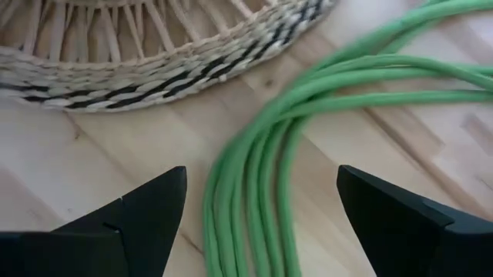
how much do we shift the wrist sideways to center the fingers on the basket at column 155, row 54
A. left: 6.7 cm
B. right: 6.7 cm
A
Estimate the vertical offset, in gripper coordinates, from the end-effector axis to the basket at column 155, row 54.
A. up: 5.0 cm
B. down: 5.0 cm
A
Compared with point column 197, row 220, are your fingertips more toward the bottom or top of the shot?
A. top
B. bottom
A
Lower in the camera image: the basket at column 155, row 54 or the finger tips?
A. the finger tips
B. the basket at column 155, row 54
A
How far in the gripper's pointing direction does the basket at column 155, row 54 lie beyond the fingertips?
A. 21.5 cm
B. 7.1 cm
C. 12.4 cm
B
